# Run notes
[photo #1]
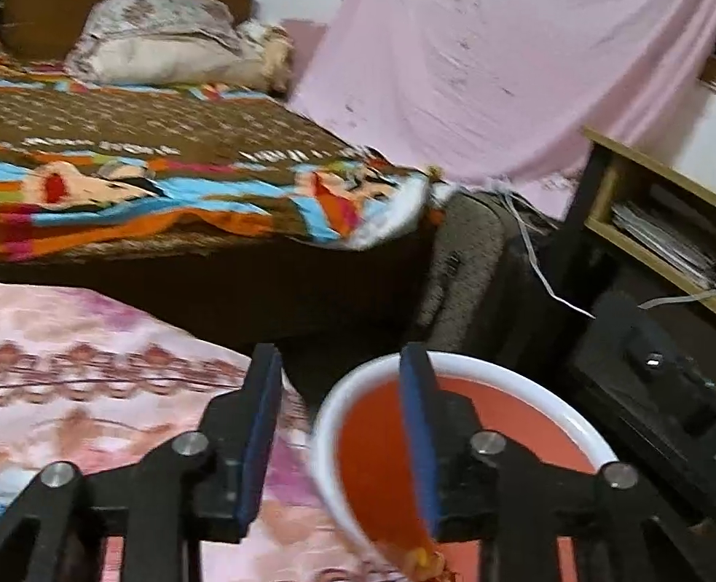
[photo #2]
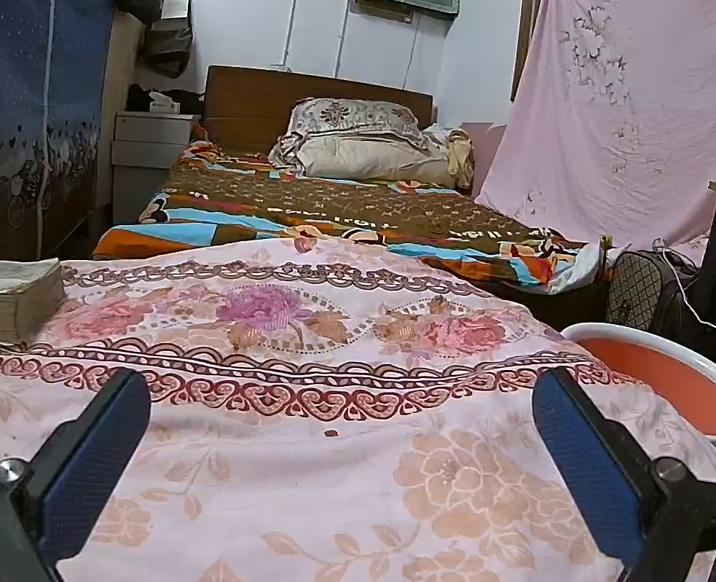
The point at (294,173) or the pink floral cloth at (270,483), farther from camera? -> The point at (294,173), by depth.
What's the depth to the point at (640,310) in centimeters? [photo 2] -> Maybe 88.8 cm.
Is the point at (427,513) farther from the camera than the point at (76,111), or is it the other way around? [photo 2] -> I think the point at (76,111).
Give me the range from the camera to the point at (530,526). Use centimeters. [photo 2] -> Somewhere near 16.1 cm.
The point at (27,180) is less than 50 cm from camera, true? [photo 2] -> No
